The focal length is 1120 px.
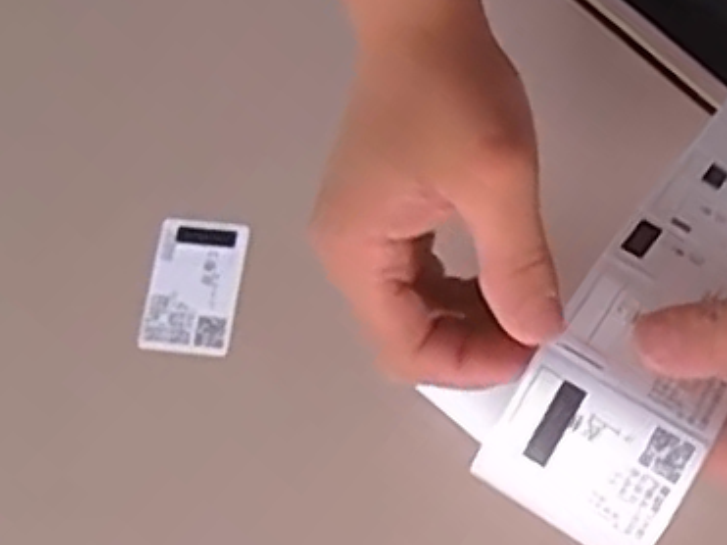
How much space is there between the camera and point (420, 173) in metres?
0.34

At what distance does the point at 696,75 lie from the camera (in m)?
0.51

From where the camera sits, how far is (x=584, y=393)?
1.152ft

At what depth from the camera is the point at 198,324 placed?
0.52m

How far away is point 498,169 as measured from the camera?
0.34 meters

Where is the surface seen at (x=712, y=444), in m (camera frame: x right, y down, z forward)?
(0.108, 0.053, 0.341)

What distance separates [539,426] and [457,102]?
105 millimetres

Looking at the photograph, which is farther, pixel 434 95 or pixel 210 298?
pixel 210 298

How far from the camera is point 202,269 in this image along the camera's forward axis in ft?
1.74

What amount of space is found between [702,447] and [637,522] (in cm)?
3.1

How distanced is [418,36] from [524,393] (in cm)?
11.7

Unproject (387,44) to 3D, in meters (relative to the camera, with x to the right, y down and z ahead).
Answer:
(0.007, -0.072, 0.352)

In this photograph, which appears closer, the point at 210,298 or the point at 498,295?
the point at 498,295

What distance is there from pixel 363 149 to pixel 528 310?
2.81 inches

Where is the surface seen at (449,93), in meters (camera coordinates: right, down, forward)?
(0.026, -0.055, 0.342)

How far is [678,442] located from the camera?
343mm

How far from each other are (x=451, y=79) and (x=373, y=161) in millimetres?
35

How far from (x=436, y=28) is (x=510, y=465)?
14.1cm

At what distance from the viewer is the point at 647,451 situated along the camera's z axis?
0.34 meters

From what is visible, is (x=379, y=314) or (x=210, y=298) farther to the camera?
(x=210, y=298)

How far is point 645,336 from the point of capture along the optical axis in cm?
34.8
